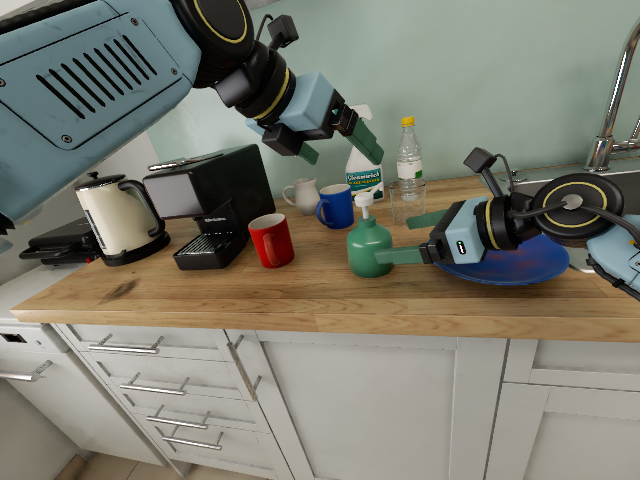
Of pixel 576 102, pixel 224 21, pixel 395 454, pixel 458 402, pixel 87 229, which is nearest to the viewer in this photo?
pixel 224 21

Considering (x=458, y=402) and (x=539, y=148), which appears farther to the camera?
(x=539, y=148)

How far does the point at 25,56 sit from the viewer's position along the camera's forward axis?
0.134 m

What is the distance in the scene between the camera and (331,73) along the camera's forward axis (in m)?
0.789

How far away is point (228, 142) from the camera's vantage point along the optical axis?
3.146ft

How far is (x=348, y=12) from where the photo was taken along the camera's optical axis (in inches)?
28.10

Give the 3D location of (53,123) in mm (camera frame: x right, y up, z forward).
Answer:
(-141, 62, 141)

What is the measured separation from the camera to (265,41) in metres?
0.786

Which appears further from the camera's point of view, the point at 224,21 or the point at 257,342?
the point at 257,342

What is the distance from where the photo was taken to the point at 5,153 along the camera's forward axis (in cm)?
12.9

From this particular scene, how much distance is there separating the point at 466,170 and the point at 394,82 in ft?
1.133

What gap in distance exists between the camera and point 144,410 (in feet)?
2.727

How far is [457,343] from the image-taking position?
43.6 cm

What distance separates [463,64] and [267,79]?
70.7 cm

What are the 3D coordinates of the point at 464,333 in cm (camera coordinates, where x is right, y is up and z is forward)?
(20.2, -13.1, 37.3)

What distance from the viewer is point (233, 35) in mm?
214

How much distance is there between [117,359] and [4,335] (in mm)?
354

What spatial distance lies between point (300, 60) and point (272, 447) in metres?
1.125

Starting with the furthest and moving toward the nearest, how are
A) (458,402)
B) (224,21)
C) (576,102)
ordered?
(576,102) > (458,402) > (224,21)

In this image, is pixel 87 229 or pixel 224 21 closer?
pixel 224 21

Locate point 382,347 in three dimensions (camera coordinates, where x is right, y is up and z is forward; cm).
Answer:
(11.4, -19.6, 48.8)

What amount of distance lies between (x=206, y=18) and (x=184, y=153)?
0.942m

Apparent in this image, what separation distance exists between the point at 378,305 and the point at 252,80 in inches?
13.07
